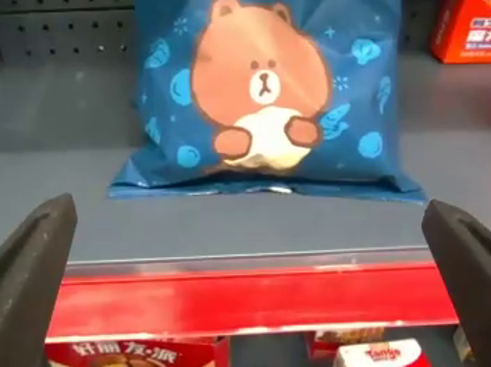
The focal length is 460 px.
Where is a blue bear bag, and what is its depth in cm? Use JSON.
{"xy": [267, 99], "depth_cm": 25.6}
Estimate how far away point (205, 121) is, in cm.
26.3
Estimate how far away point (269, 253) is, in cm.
26.1
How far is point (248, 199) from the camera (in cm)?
29.7
